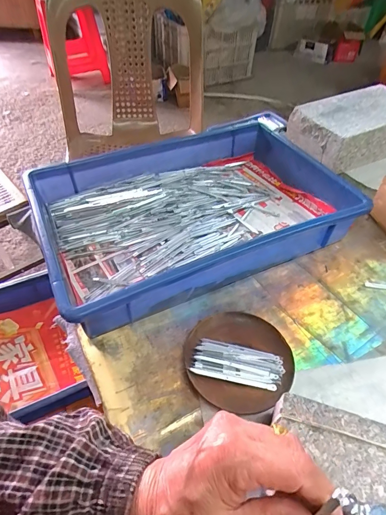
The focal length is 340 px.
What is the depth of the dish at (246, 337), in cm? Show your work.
Edges: (182, 361), (294, 361)
Actual size ≈ 12.3 cm
Size in the image = 294 - 182 = 112 px
Distance from the camera = focal length * actual size / size in the image = 340 * 12.3 / 112 = 37.3 cm
